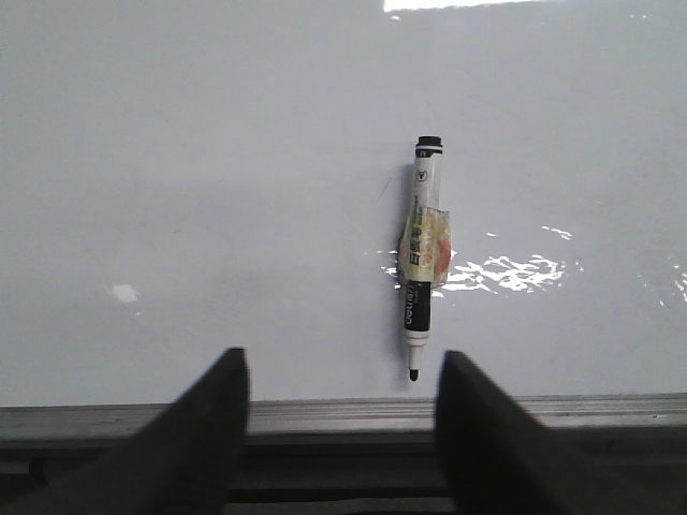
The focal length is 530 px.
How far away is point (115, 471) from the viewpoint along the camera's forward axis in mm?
69

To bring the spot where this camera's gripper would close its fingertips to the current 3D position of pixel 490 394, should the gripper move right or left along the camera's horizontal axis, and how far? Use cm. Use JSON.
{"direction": "right", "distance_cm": 2.8}

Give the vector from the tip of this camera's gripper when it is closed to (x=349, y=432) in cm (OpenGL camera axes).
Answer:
(0.4, -8.3, -19.7)

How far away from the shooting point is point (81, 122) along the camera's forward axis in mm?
314

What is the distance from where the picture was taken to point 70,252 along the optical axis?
315 millimetres

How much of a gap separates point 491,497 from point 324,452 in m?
0.243

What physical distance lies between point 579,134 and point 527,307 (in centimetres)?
10.6

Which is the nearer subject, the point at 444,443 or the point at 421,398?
the point at 444,443

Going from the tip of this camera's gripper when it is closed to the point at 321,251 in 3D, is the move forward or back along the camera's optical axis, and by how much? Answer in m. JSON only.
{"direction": "forward", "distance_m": 0.199}

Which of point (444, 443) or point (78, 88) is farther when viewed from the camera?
point (78, 88)

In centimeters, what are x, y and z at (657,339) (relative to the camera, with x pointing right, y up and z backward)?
(18.4, -6.1, -31.3)

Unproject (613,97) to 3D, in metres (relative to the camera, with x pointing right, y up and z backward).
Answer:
(0.157, 0.081, -0.312)

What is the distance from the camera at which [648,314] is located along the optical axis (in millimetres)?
313

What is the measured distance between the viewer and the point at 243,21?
313 millimetres

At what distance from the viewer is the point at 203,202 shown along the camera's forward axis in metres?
0.315

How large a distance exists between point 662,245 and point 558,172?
0.074 metres

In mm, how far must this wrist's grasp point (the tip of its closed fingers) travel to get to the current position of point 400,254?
190

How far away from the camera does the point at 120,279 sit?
0.315 meters

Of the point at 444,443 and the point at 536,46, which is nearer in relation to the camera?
the point at 444,443

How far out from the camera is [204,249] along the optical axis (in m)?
0.315

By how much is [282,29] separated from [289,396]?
0.712ft

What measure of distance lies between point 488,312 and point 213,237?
0.558ft

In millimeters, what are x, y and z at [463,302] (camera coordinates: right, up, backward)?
(71, -39, -315)

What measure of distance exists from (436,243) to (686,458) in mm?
196

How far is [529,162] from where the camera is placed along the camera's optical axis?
314 mm
